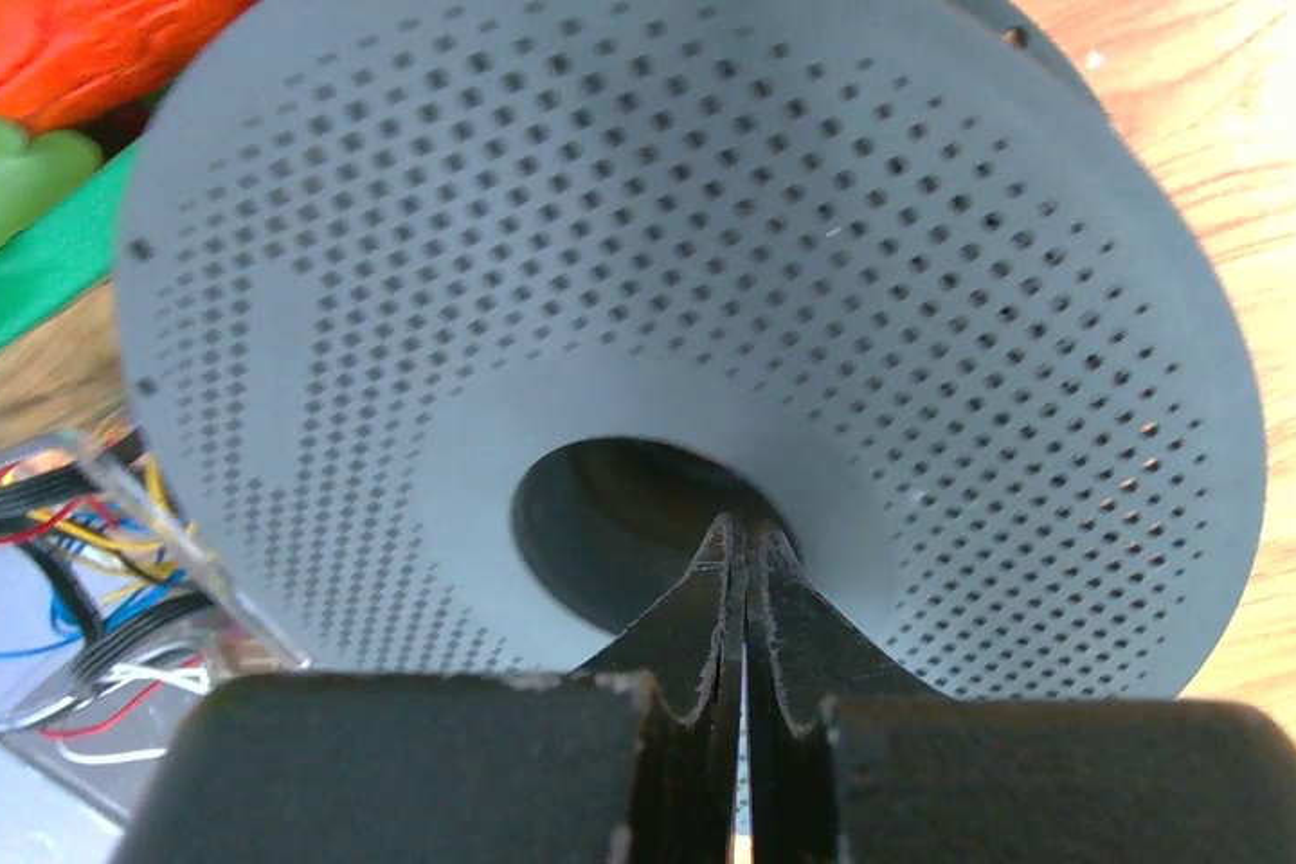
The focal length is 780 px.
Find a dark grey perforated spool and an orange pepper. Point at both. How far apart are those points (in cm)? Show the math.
Dark grey perforated spool: at (764, 233), depth ≈ 10.9 cm
Orange pepper: at (74, 54), depth ≈ 11.8 cm
Difference in the image plane ≈ 11.0 cm
Depth difference = 11.8 - 10.9 = 0.9 cm
Straight-line distance = sqrt(difference in the image plane^2 + depth difference^2) = sqrt(11.0^2 + 0.9^2) = 11.0 cm
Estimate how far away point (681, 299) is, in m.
0.116
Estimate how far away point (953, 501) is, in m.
0.129
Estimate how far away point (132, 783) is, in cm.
26.7
